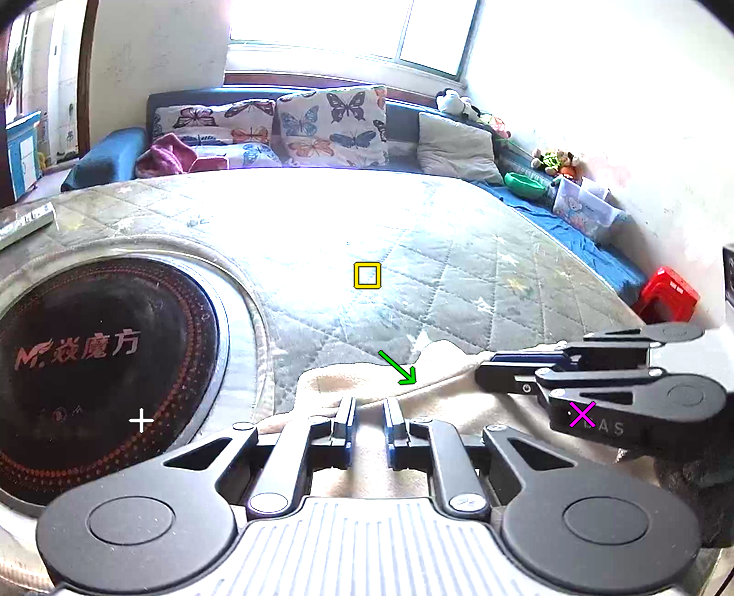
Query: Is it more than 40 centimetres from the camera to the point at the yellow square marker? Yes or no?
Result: No.
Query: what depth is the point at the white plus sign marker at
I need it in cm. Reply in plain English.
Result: It's roughly 15.1 centimetres from the lens.
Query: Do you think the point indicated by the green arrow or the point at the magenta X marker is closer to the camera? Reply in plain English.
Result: The point at the magenta X marker is closer to the camera.
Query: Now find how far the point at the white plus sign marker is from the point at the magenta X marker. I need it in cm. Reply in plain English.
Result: 21.7 centimetres
